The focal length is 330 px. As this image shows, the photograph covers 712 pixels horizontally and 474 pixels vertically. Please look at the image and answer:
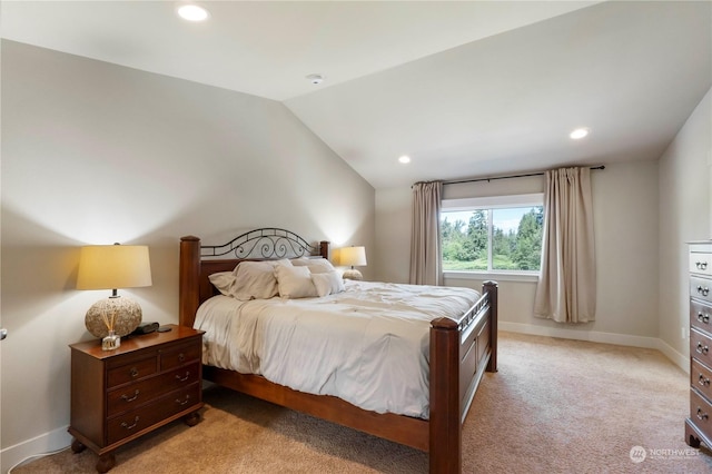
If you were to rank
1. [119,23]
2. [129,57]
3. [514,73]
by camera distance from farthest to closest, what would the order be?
[514,73], [129,57], [119,23]

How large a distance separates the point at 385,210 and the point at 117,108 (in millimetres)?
4216

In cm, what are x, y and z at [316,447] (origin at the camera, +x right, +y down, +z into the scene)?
(-26, 138, 216)

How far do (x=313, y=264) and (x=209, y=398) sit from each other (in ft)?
5.11

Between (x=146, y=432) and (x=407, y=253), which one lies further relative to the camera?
(x=407, y=253)

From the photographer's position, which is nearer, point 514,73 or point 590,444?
point 590,444

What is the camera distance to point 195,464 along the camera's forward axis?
1.98 m

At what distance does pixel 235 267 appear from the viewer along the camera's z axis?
3.19 meters

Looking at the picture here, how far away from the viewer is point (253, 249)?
141 inches

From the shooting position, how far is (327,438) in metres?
2.26

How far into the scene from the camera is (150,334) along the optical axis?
7.90 feet

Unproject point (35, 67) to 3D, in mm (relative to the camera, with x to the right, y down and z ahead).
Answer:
(-2032, -1074, 2092)

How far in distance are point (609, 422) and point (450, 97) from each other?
3.13 m

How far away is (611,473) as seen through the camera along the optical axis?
190 centimetres

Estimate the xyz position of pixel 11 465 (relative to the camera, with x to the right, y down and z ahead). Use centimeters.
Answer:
(-204, 136, 196)

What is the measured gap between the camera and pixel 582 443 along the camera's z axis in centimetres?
219

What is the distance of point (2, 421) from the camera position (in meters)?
1.95

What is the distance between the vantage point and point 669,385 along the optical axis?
10.1 feet

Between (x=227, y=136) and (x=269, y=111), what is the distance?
68 cm

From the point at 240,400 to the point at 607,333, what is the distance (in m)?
4.59

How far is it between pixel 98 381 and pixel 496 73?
3.82 meters

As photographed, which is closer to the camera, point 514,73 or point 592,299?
point 514,73

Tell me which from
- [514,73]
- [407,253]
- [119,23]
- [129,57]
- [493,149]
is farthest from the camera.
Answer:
[407,253]
